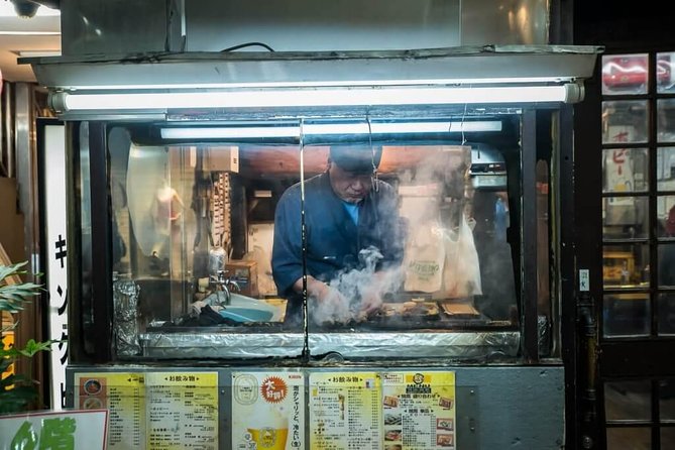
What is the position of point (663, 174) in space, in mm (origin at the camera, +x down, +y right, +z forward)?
(-375, 2401, 3873)

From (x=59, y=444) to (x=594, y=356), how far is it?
3246 mm

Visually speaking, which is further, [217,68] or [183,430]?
[183,430]

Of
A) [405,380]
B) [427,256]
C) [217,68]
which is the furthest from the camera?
[427,256]

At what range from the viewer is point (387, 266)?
3.69 metres

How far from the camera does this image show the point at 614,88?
3.85m

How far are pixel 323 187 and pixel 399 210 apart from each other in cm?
56

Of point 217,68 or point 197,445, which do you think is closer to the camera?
point 217,68

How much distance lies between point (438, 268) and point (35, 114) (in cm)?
555

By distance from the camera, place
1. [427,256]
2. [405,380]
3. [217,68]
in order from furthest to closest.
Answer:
1. [427,256]
2. [405,380]
3. [217,68]

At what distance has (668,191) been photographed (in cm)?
386

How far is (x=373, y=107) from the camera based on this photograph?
10.6 feet

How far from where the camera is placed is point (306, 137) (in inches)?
137

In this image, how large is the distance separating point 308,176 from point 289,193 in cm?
18

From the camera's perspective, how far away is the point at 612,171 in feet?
12.6

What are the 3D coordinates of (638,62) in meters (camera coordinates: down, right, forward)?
(-1.19, 2.20, 3.85)

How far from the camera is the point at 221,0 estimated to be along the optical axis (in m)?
3.41

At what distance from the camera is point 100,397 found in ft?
10.6

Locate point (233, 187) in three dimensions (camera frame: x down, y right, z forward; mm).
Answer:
(-269, -738, 3732)

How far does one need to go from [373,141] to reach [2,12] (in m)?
3.72

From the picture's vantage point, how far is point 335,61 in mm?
2635

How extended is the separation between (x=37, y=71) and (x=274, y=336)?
207 centimetres

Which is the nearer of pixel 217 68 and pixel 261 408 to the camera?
pixel 217 68
